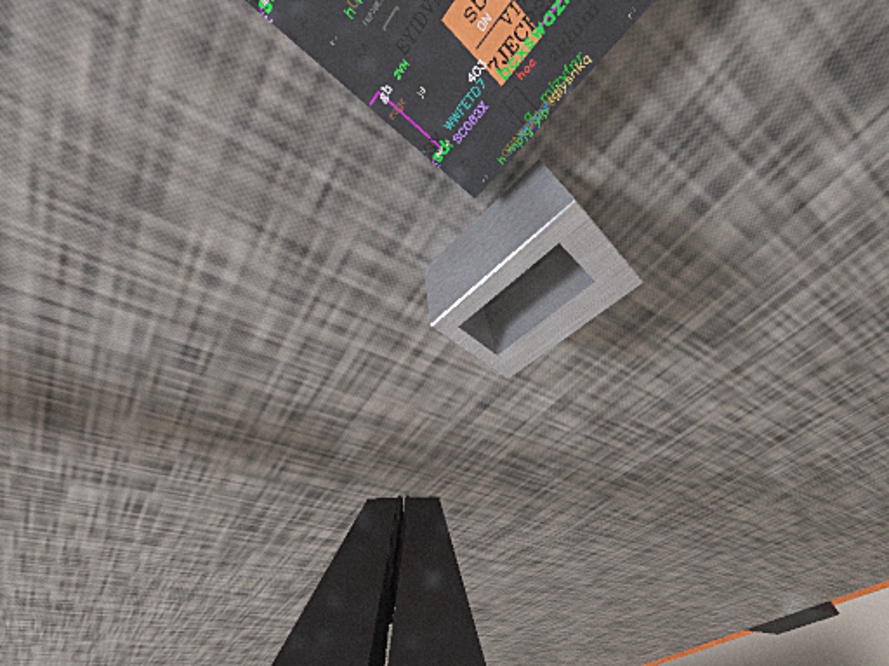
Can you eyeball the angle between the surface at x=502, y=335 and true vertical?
0°
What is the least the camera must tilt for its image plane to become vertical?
50°
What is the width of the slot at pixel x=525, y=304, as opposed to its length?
24 mm
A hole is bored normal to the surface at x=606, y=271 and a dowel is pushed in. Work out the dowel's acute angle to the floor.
90°
